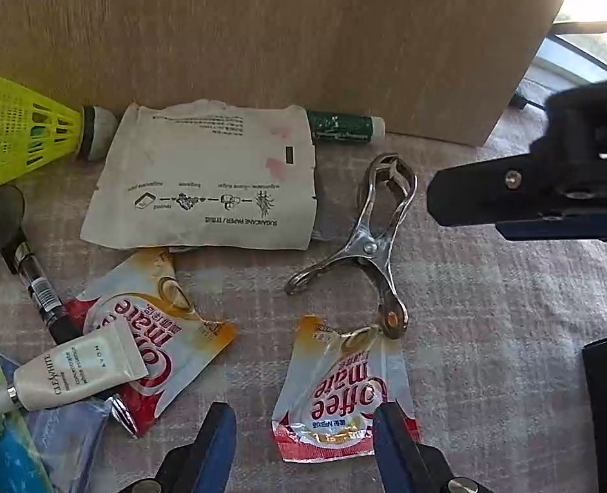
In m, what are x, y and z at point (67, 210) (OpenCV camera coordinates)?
(-0.107, -0.020, 0.160)

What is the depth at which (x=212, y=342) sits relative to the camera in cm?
14.3

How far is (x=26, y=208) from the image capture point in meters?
0.155

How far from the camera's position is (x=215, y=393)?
5.60 inches

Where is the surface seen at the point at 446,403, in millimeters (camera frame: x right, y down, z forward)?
(64, 68, 159)

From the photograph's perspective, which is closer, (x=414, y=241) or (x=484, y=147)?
(x=414, y=241)

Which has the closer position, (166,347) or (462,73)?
(166,347)

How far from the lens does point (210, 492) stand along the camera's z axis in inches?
3.12

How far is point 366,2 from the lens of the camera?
6.18 inches

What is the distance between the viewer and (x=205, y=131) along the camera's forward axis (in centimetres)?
16.8

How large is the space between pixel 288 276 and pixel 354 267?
3.0 centimetres

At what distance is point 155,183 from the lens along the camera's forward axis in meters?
0.153

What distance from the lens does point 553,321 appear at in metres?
0.191

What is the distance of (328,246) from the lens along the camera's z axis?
179 millimetres

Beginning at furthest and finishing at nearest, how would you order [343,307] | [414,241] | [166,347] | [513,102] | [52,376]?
[513,102], [414,241], [343,307], [166,347], [52,376]

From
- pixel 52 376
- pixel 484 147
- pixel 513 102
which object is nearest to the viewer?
pixel 52 376

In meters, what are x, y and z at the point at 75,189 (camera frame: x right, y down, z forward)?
(-0.106, -0.030, 0.165)

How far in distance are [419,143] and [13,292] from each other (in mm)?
227

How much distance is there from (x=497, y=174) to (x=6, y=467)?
17.9cm

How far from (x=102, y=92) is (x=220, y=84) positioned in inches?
2.26

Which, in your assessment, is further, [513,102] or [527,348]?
[513,102]

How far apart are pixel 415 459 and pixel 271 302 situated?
9.3 centimetres

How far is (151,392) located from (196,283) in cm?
4.8
